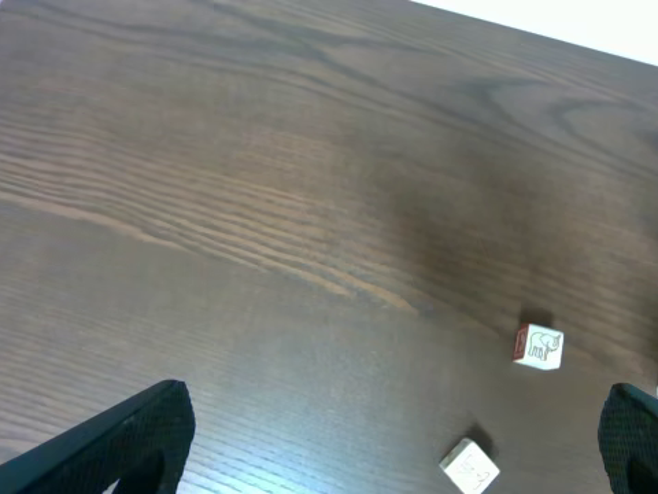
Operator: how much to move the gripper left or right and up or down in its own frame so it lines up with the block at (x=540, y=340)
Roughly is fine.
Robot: right by 12cm, down by 16cm
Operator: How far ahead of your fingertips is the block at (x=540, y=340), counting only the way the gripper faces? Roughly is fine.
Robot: 22cm
